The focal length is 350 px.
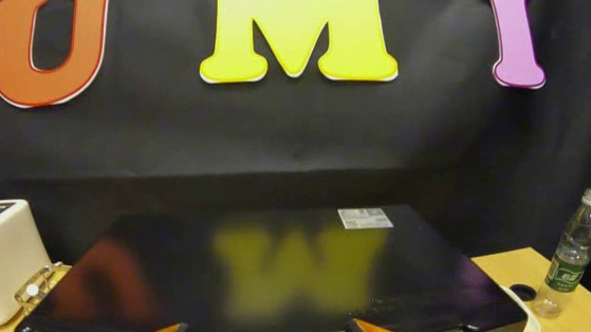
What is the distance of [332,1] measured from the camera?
49.6 cm

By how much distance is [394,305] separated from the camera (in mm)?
168

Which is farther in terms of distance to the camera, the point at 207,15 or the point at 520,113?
the point at 520,113

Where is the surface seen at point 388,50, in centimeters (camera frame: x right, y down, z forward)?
(15.7, -22.0, 52.0)

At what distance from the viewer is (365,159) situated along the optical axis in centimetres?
54.2

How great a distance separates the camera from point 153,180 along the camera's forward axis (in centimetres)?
49.9

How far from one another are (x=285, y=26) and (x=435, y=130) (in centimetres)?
31.6

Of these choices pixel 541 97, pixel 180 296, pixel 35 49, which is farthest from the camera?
pixel 541 97

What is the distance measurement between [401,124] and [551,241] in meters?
0.53

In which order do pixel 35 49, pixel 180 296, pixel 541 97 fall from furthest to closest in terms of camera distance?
1. pixel 541 97
2. pixel 35 49
3. pixel 180 296

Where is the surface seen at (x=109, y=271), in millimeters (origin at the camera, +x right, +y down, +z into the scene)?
(-129, 82, 198)

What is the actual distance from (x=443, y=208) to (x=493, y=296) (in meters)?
0.45

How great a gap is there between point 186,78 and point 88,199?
0.926 feet

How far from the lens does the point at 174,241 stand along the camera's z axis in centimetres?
24.9

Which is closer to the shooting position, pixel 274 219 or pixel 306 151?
pixel 274 219

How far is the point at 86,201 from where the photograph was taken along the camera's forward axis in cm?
49.0

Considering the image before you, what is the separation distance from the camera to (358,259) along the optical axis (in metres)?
0.22

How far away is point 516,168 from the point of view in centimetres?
58.9

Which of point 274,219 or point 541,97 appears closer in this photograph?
point 274,219

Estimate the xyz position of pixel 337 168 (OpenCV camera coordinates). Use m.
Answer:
(0.068, 0.004, 0.538)

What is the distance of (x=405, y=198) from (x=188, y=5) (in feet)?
1.69

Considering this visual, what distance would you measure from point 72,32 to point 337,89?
18.26 inches

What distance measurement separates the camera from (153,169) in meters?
0.50
